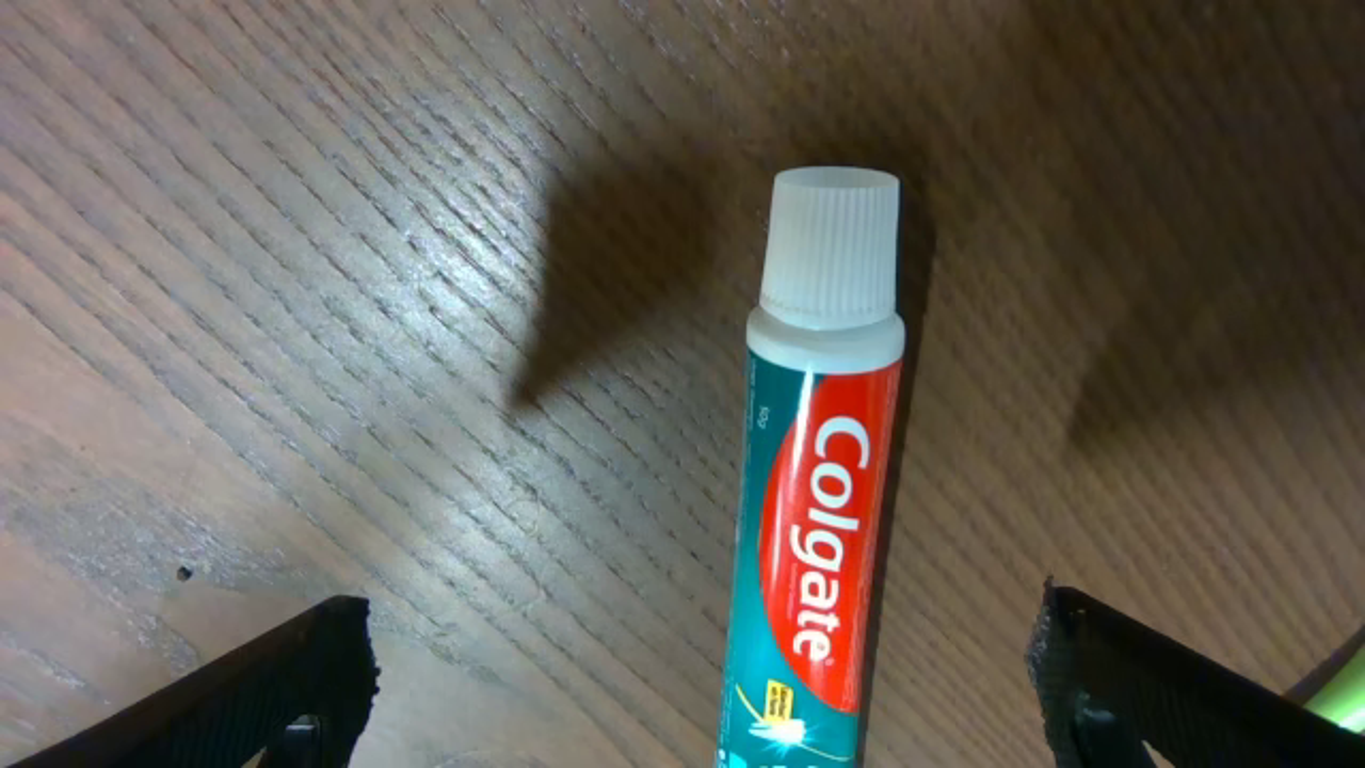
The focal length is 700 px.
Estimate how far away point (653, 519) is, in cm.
12.6
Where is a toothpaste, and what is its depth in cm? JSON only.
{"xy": [826, 329], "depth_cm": 9.1}
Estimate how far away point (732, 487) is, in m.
0.12
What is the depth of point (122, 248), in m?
0.11
